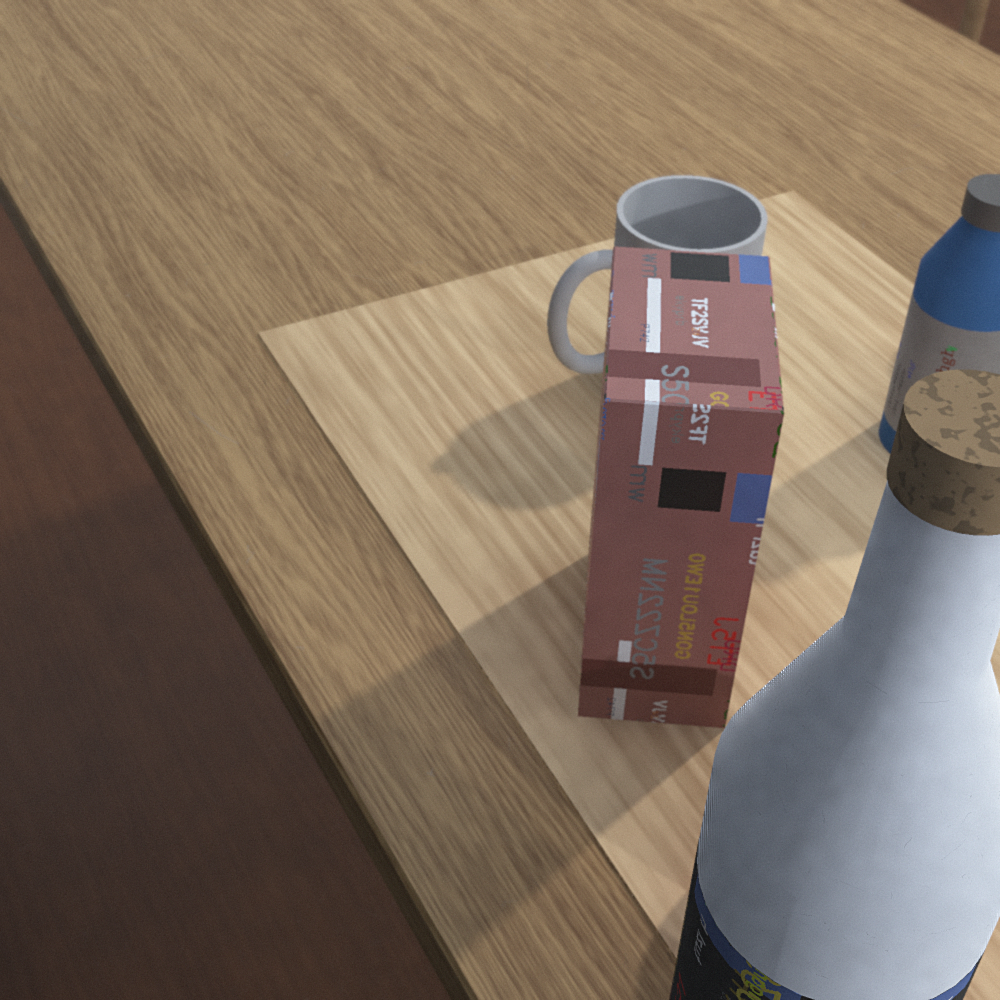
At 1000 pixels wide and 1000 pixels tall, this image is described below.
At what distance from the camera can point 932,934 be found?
325mm

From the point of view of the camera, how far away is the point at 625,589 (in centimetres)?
55.2

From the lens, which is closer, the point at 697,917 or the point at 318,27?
the point at 697,917

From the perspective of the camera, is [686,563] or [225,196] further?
[225,196]

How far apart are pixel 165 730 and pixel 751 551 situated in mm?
1202

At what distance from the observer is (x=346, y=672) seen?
2.045ft

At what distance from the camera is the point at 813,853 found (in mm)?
322

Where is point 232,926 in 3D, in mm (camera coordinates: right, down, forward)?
(-266, 424, 1431)

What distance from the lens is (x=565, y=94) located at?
1041mm

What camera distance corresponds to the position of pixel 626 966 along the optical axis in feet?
1.707

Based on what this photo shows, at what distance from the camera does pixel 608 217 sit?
2.995 ft

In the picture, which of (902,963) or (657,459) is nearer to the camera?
(902,963)

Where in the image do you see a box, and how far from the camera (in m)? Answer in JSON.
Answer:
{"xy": [678, 482], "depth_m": 0.514}

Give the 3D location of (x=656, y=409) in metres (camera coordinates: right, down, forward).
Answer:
(0.054, -0.031, 0.494)

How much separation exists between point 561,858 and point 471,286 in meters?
0.397

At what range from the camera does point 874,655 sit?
303 mm

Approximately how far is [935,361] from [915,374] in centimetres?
1.5

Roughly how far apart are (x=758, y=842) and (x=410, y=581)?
35.1 cm
